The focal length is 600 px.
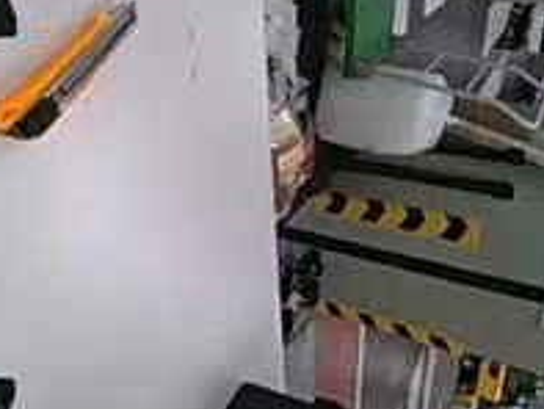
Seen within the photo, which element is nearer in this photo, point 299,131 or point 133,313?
point 133,313

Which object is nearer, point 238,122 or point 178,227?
point 178,227

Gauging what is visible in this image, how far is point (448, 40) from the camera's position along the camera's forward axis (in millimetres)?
4948

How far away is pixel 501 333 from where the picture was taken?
2.800 metres

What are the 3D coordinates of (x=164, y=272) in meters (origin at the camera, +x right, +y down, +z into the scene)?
(-0.106, 0.066, 0.582)

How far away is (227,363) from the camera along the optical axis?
750 mm

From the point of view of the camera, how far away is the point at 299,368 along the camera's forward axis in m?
3.377

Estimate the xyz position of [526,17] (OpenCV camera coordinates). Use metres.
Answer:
(3.080, -2.278, 7.471)

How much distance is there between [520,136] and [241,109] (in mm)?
2778

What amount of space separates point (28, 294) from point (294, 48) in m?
2.129

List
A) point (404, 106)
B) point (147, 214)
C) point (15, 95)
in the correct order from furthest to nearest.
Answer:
point (404, 106) → point (147, 214) → point (15, 95)

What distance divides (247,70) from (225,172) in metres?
0.112

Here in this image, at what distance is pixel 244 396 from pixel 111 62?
48.7 cm

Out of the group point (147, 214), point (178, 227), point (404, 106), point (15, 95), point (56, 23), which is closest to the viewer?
point (15, 95)

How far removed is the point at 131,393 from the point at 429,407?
8547 millimetres

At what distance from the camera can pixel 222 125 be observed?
62.2cm

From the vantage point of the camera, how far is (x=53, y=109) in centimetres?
38.3

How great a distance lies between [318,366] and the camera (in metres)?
3.783

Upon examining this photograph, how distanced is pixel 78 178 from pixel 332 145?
2557mm

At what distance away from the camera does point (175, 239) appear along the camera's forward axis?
58.6cm

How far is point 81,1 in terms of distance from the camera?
1.367 feet

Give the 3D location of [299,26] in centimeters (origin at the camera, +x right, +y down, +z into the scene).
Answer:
(10.7, -72.9, 246.1)

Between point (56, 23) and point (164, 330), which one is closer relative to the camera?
point (56, 23)
